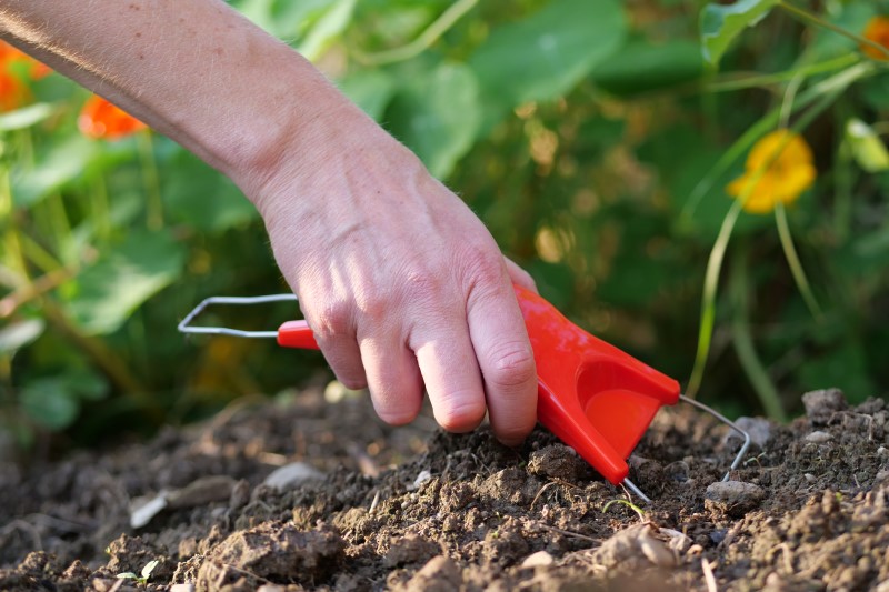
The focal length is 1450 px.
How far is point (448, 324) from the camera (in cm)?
52.8
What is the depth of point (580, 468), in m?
0.557
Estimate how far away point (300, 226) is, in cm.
54.1
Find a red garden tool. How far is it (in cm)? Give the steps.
Position in the image: (566, 384)
Opposite edges: (206, 300), (748, 438)
Size in the image = sqrt((748 - 206)^2 + (438 - 300)^2) = 559 px
True size: about 22.0 cm
Distance = focal length * true size / size in the image = 1450 * 22.0 / 559 = 57.1 cm
